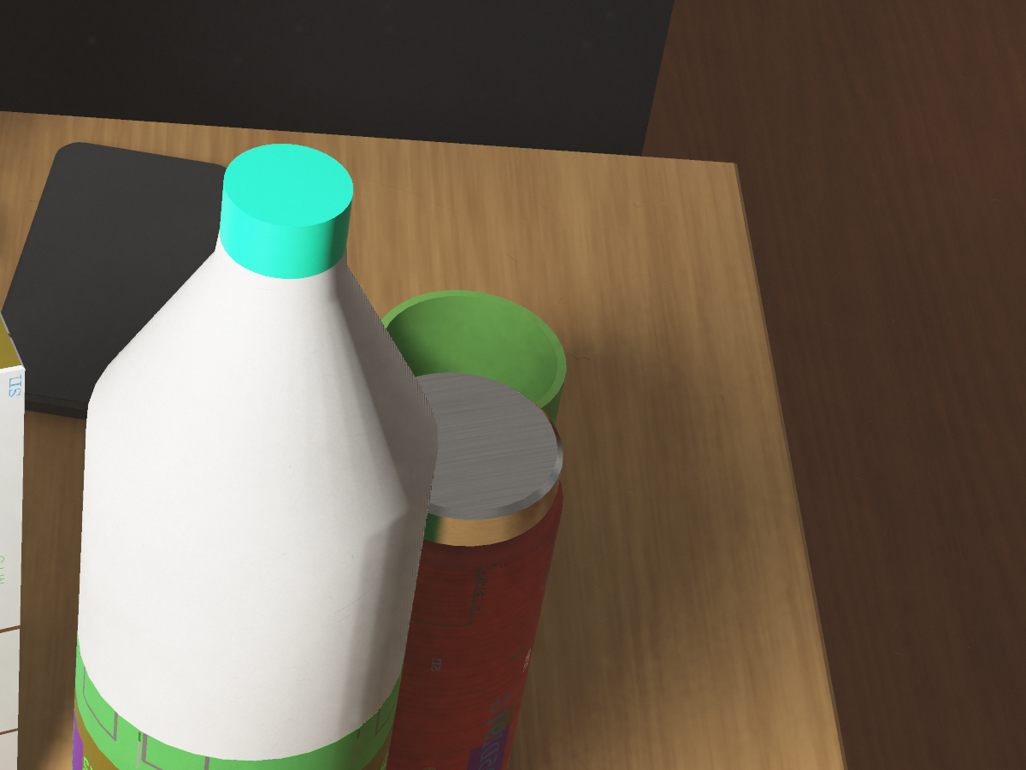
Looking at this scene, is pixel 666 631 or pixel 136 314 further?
pixel 136 314

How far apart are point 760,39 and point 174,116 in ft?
3.508

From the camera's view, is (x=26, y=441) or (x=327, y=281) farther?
(x=26, y=441)

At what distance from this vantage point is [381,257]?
1.102 m

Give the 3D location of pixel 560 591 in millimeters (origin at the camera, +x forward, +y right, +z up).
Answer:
(984, 17, -73)

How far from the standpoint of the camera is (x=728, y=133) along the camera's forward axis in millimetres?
2311

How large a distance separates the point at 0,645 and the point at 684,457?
31.2 cm

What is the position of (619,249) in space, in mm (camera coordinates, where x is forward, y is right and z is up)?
(1126, 43, 55)

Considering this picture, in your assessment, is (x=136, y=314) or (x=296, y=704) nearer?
(x=296, y=704)

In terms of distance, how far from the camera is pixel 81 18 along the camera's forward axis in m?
1.389

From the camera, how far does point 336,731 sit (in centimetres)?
71.8

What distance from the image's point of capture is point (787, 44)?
2417mm

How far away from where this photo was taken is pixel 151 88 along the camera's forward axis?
4.664 feet

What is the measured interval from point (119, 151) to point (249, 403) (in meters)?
0.485

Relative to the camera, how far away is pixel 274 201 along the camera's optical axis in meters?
0.634

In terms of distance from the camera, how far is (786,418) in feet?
6.775

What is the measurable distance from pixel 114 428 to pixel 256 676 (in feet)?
0.239
